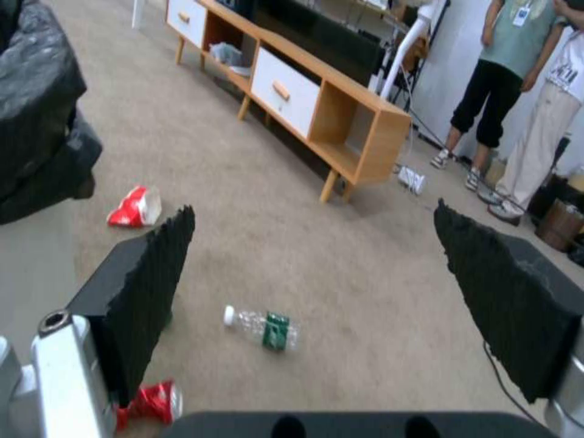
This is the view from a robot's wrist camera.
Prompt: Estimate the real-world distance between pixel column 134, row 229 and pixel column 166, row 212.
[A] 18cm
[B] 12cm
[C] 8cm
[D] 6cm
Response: B

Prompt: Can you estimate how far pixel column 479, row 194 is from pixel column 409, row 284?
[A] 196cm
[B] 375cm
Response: A

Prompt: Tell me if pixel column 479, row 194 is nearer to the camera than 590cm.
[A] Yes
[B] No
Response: A

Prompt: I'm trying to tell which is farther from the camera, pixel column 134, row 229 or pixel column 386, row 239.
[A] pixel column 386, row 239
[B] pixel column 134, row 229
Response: A

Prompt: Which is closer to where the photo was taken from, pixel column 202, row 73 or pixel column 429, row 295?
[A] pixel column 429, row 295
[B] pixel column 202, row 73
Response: A

